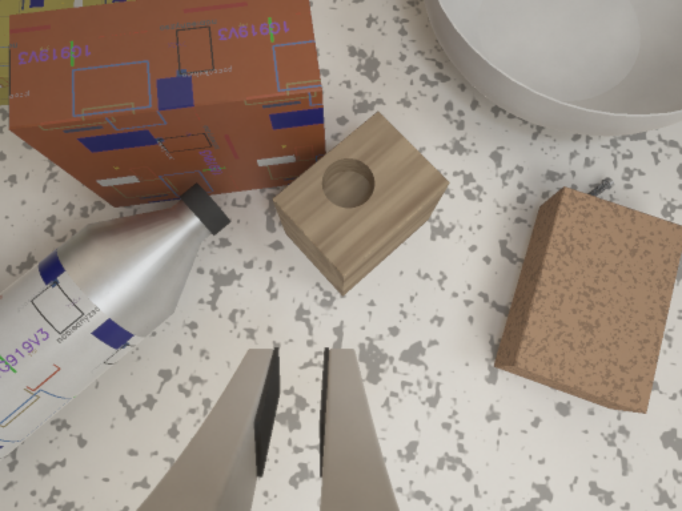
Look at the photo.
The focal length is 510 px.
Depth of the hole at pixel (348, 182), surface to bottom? 17 millimeters
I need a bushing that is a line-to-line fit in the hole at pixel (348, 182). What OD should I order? 28 millimeters
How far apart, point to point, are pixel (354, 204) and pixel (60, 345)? 166 millimeters
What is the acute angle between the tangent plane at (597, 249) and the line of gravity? 90 deg
